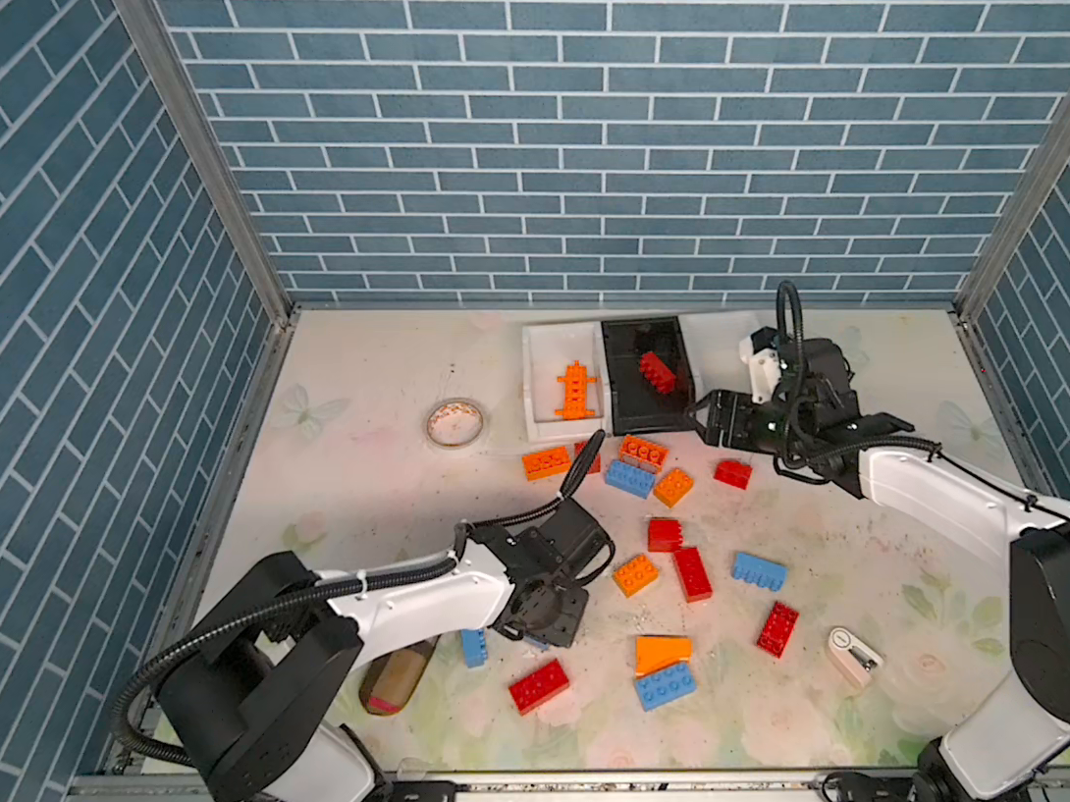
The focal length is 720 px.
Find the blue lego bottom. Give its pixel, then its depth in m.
(661, 687), 0.828 m
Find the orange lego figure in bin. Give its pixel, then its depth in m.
(576, 379), 1.117 m
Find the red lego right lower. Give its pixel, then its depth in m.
(775, 635), 0.866 m
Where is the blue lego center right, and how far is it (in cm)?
(756, 570), 91.0 cm
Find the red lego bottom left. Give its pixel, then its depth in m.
(532, 689), 0.834 m
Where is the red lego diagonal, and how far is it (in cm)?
(654, 372), 111.7 cm
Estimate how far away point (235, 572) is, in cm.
93.9
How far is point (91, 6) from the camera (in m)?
0.816
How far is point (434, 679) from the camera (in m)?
0.846
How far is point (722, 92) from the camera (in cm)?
97.1
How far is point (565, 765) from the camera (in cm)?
79.1
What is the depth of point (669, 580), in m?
0.923
